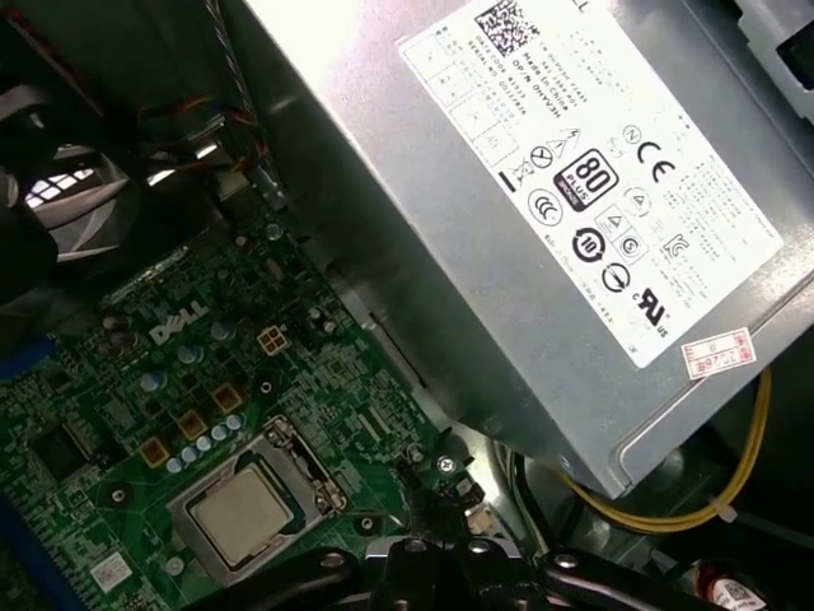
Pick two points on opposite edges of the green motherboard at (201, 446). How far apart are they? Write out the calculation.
Actual size ≈ 16.1 cm
Endpoints: (49, 554), (365, 332)
Size in pixels = √((365 − 49)² + (554 − 332)²) = 386 px
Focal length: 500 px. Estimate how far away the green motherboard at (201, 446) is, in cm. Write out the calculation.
Depth = focal length × actual size / size in pixels = 500 × 16.1 / 386 = 20.9 cm
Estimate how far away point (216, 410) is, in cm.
22.1
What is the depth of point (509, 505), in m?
0.240
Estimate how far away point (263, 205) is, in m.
0.235
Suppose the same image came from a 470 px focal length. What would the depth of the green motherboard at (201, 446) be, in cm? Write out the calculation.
Depth = focal length × actual size / size in pixels = 470 × 16.1 / 386 = 19.6 cm
